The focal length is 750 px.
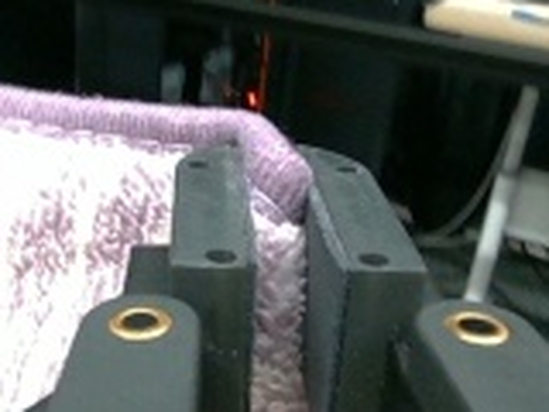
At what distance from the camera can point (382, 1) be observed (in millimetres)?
1477

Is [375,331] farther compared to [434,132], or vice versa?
[434,132]

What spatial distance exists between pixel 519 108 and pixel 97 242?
1425 mm

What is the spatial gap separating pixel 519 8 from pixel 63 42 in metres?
0.784

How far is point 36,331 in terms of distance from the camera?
113 millimetres

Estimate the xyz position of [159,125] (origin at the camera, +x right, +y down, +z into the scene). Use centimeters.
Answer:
(-2.0, -1.4, 12.5)

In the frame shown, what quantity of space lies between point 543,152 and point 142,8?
3.527 feet

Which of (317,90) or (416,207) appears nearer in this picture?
(317,90)

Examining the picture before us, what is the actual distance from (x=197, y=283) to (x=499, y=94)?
6.118ft

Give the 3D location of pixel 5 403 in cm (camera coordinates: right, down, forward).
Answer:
(-4.0, 2.9, 10.8)

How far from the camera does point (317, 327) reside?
0.089 metres

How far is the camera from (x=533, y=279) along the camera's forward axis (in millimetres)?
1925

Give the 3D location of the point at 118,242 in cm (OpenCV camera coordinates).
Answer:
(-2.4, 0.5, 11.2)

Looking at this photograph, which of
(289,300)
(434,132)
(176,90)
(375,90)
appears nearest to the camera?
(289,300)

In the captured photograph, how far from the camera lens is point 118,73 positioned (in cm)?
144.3

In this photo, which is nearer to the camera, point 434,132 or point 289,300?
point 289,300

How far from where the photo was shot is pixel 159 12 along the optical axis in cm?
107.9

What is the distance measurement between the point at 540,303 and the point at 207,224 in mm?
1869

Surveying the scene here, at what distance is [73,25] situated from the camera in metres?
1.328

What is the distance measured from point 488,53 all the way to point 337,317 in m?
0.892

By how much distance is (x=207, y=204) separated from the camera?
0.303ft

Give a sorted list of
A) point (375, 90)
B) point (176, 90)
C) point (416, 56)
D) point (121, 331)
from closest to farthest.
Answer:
1. point (121, 331)
2. point (416, 56)
3. point (375, 90)
4. point (176, 90)

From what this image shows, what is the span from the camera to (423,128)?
1.948 meters
